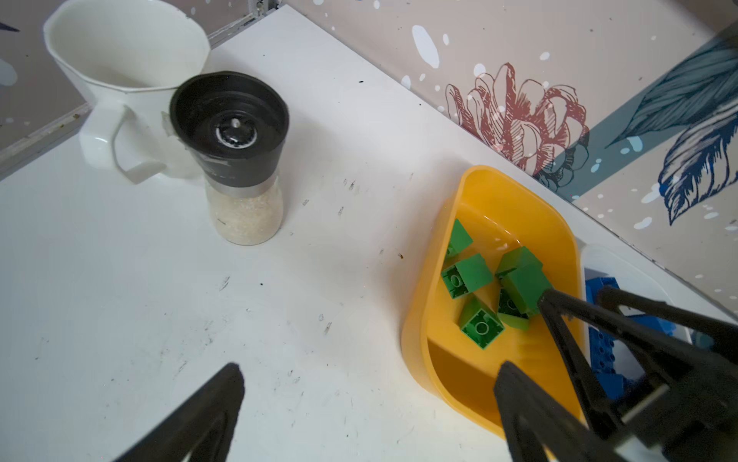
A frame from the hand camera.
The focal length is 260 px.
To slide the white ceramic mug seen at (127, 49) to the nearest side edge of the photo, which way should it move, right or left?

left

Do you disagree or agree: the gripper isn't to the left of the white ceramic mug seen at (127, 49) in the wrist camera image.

agree

